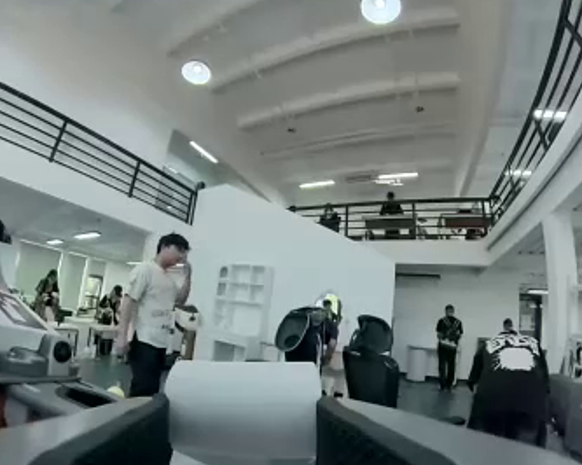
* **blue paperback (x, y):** Not in this picture.
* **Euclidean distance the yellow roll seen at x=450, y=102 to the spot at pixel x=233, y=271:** Not in view.
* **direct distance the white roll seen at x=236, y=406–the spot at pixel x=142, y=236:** 5.51 meters.
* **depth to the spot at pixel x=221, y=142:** 6.45 meters.
